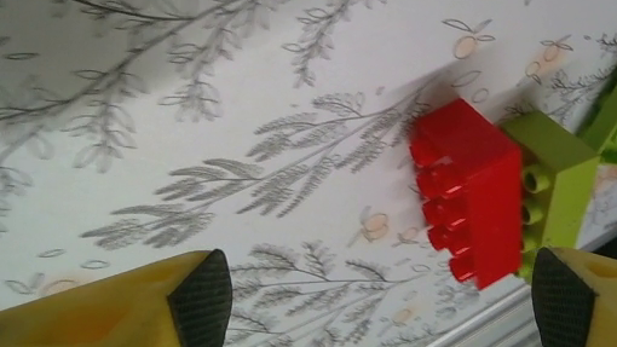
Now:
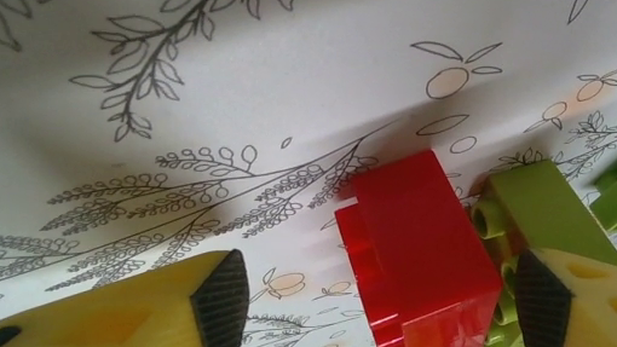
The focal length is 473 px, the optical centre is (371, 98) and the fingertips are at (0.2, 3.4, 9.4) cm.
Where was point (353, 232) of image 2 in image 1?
[428, 155]
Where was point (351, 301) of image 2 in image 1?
[419, 253]
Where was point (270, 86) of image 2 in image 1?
[373, 50]
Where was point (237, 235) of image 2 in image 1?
[348, 170]
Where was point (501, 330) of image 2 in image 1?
[529, 235]
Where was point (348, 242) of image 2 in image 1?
[424, 167]
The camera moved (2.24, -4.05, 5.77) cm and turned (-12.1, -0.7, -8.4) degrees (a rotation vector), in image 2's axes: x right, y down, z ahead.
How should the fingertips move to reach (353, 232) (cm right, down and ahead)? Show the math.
Same point in image 1: (428, 155)
Lens distortion: small
With the camera's turn undone = (428, 155) rotated by (12.1, 0.7, 8.4) degrees = (432, 63)
Disparity in y = 63 - 232 = -169 px
Pixels from centre = 63 - 98 = -35 px
Depth = (focal length · move down - pixels from centre · move ahead) / disparity = (473 · (-4.05) - (-35) · 5.77) / (-169) = (-1915.65 - (-201.95)) / (-169) = -1713.7 / (-169) = 10.1 cm
Right of the camera = (x - centre x) · depth / focal length = (353 - 371) · 10.1 / 473 = -0.4 cm
Down from the camera = (y - centre y) · depth / focal length = (232 - 98) · 10.1 / 473 = 2.9 cm
From the fingertips = (right, down, depth) - fingertips = (-0.4, 2.9, 10.1) - (0.2, 3.4, 9.4) = (-0.6, -0.5, 0.7) cm
Is that point where the fingertips would close? maybe
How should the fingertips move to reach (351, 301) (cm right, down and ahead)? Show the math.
Same point in image 1: (419, 253)
Lens distortion: small
With the camera's turn undone = (419, 253) rotated by (12.1, 0.7, 8.4) degrees = (407, 154)
Disparity in y = 154 - 301 = -147 px
Pixels from centre = 154 - 98 = 56 px
Depth = (focal length · move down - pixels from centre · move ahead) / disparity = (473 · (-4.05) - 56 · 5.77) / (-147) = (-1915.65 - 323.12) / (-147) = -2238.77 / (-147) = 15.2 cm
Right of the camera = (x - centre x) · depth / focal length = (351 - 371) · 15.2 / 473 = -0.6 cm
Down from the camera = (y - centre y) · depth / focal length = (301 - 98) · 15.2 / 473 = 6.5 cm
From the fingertips = (right, down, depth) - fingertips = (-0.6, 6.5, 15.2) - (0.2, 3.4, 9.4) = (-0.8, 3.1, 5.8) cm
Is that point where the fingertips would close? no
